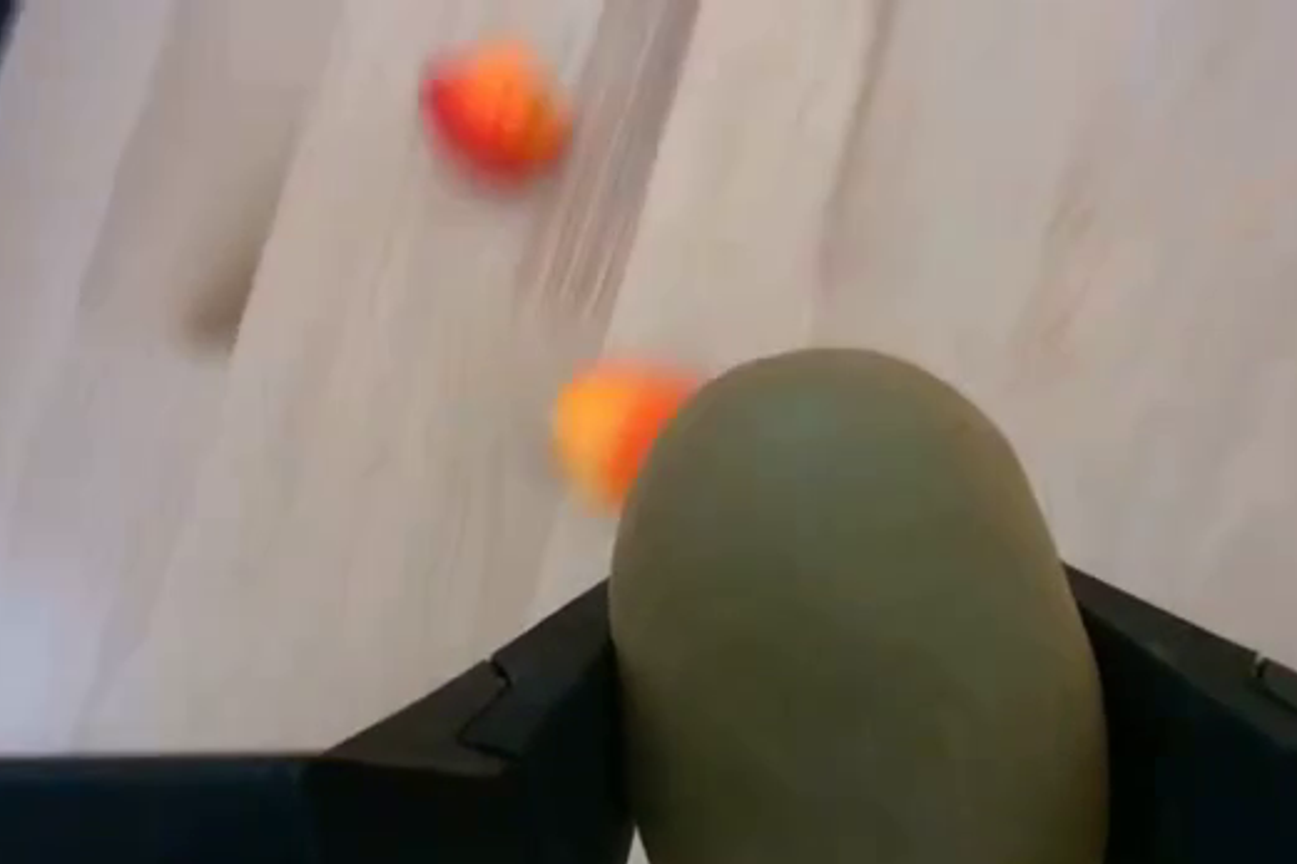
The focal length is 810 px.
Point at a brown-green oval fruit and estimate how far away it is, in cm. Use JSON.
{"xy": [865, 723], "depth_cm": 7.1}
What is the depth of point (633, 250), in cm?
20.1
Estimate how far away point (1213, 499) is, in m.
0.180
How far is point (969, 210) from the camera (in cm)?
19.2
